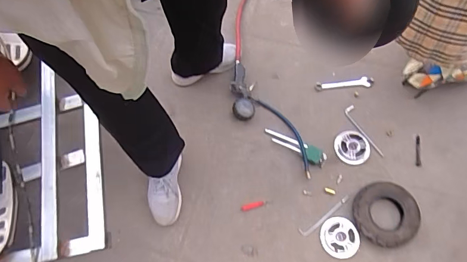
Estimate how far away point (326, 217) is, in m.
1.11
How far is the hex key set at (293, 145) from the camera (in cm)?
118.5
